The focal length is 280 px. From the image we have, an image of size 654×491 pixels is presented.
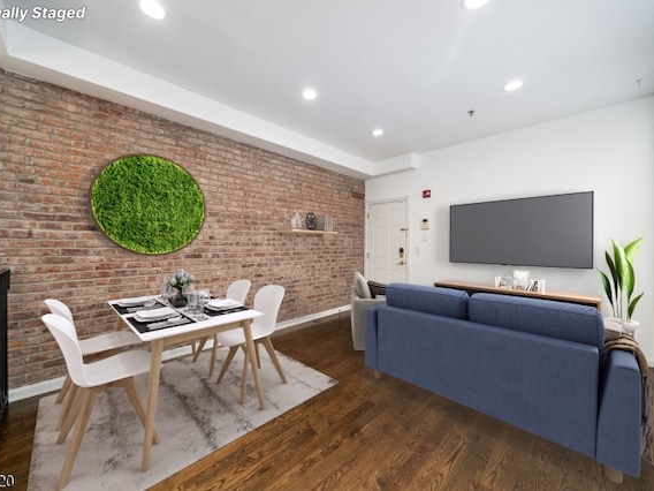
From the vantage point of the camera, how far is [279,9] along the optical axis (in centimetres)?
184

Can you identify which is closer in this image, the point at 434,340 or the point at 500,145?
the point at 434,340

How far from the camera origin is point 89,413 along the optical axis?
1450 mm

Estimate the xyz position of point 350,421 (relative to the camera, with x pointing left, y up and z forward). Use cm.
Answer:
(-16, -124, 196)

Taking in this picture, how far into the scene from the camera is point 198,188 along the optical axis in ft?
10.3

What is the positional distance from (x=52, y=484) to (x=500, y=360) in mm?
2594

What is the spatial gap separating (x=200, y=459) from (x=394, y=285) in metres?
1.77

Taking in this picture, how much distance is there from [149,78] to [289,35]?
58.7 inches

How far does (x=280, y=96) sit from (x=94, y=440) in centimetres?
321

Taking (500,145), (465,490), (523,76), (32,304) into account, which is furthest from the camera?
(500,145)

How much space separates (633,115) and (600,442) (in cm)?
344

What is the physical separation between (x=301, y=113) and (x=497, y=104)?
2.23 metres

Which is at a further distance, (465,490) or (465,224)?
(465,224)

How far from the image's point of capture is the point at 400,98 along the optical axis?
2998 mm

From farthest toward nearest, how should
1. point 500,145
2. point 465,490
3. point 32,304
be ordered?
point 500,145
point 32,304
point 465,490

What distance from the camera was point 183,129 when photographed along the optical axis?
3071 mm

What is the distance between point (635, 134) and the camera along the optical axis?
305 centimetres

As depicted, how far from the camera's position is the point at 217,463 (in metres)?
1.56

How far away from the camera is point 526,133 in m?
3.75

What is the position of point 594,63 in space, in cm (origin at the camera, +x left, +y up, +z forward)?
(-231, 157, 244)

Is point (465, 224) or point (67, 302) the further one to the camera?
point (465, 224)

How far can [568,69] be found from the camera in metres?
2.52

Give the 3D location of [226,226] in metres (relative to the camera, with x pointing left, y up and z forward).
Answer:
(1.27, 0.24, 3.45)
